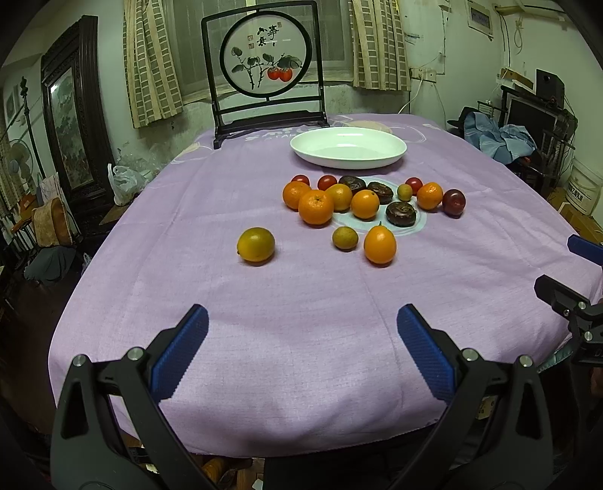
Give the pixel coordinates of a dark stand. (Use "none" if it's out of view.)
(x=264, y=72)
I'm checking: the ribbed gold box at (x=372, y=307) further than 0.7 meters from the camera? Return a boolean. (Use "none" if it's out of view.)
none
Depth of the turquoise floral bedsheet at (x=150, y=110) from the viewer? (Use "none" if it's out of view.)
none
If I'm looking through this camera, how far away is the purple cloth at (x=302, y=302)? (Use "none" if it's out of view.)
0.207 meters
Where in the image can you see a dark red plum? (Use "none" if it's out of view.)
(x=453, y=202)
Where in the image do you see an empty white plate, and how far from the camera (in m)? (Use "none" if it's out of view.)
(x=349, y=160), 0.373 meters
